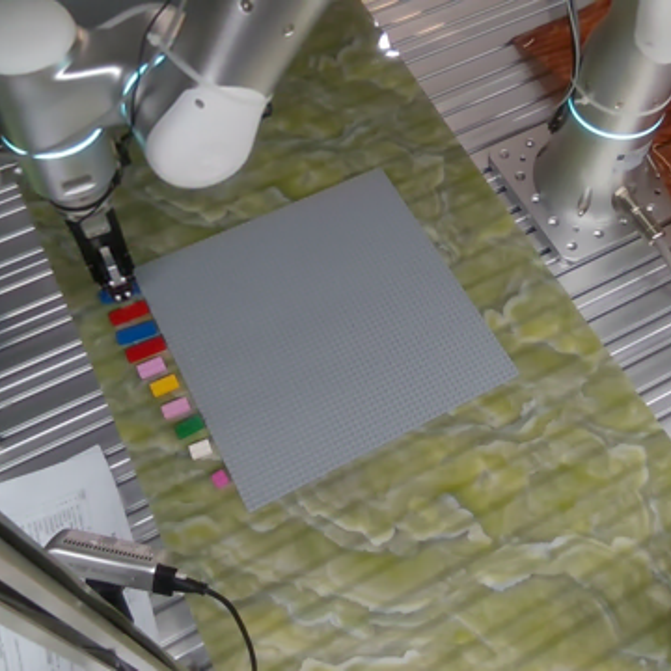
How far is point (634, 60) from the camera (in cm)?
97.4
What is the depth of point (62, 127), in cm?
81.4
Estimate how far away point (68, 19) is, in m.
0.746
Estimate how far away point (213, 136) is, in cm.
76.2
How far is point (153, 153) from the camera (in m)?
0.768
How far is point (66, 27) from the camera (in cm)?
74.5
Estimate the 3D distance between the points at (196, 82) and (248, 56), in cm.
5.3
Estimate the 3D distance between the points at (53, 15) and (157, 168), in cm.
15.0
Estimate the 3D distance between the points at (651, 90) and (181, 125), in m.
0.564
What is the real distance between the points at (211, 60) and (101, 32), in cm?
12.8
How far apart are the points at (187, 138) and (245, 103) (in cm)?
6.0
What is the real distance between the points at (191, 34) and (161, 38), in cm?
7.6
